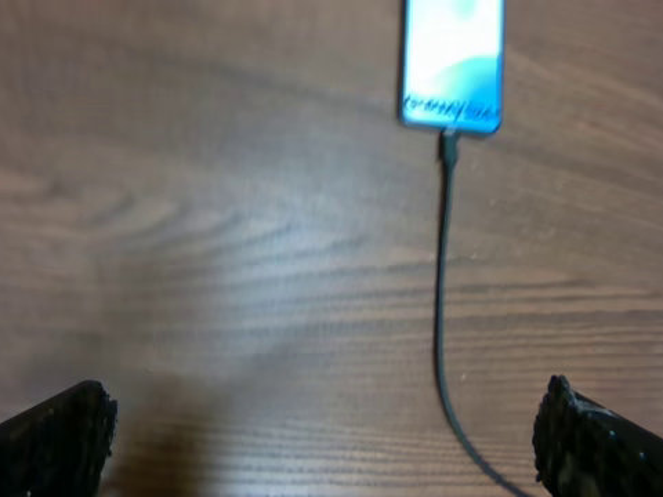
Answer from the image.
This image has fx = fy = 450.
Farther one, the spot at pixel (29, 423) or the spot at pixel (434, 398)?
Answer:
spot at pixel (434, 398)
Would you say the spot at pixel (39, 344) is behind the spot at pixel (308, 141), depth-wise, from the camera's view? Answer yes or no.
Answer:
no
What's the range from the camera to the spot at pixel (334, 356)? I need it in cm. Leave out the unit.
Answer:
28.5
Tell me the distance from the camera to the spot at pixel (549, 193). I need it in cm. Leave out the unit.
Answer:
33.3
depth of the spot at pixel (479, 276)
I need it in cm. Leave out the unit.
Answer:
31.4
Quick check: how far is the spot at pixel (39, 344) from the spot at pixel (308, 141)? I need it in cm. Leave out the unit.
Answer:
19.4
